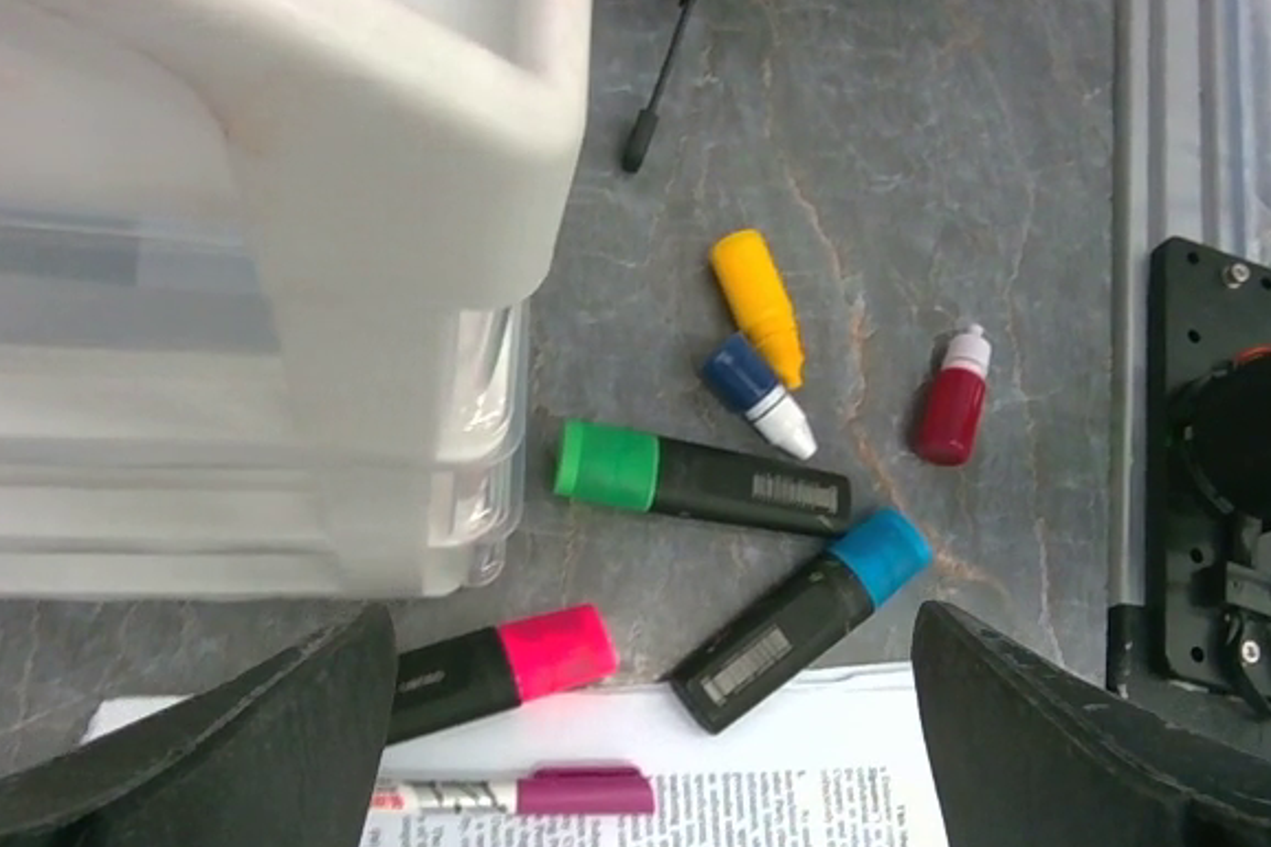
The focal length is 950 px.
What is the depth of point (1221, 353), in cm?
41.0
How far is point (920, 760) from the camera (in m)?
0.325
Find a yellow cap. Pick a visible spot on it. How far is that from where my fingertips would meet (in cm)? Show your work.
Where the fingertips would meet: pixel (654, 628), depth ~ 14.9 cm
Yellow cap: pixel (737, 258), depth ~ 35.1 cm
Ahead = object depth - fingertip depth = 35.1 - 14.9 = 20.2 cm
Right of the fingertips ~ 2.8 cm
Down from the fingertips ~ -11.1 cm
Total distance = sqrt(ahead**2 + right**2 + down**2) = sqrt(20.2**2 + 2.8**2 + (-11.1)**2) = 23.2 cm
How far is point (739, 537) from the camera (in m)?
0.338
